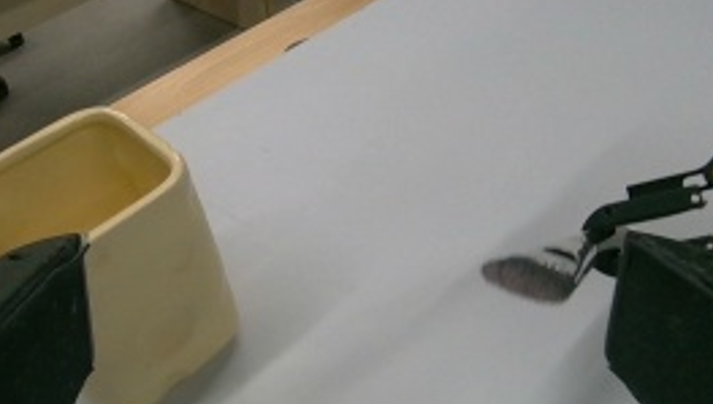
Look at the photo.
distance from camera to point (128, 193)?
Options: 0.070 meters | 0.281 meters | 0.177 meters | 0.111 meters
0.281 meters
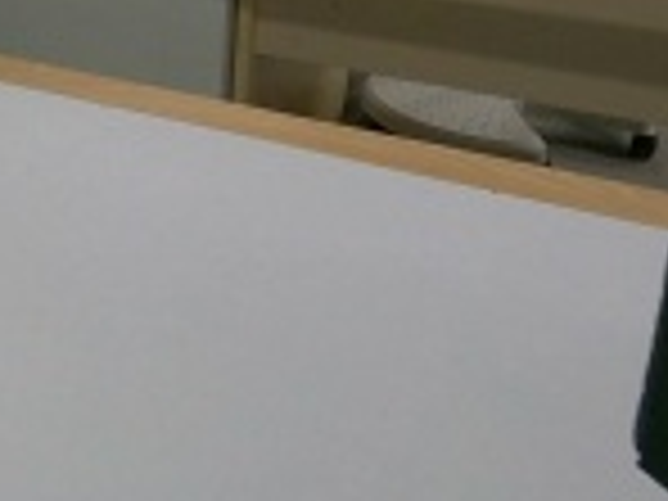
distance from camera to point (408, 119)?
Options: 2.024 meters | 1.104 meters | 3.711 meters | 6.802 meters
2.024 meters
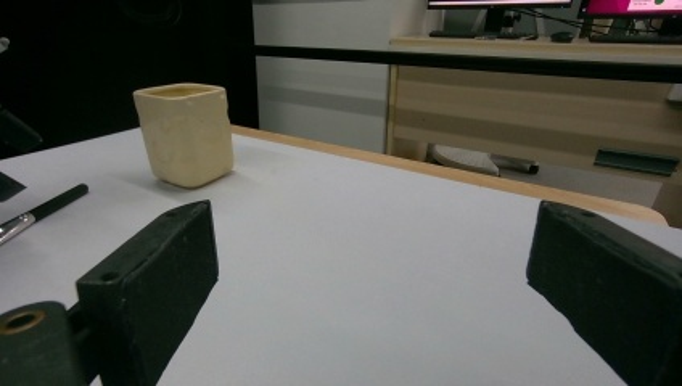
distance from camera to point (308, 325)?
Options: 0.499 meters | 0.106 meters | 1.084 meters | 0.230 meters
0.230 meters
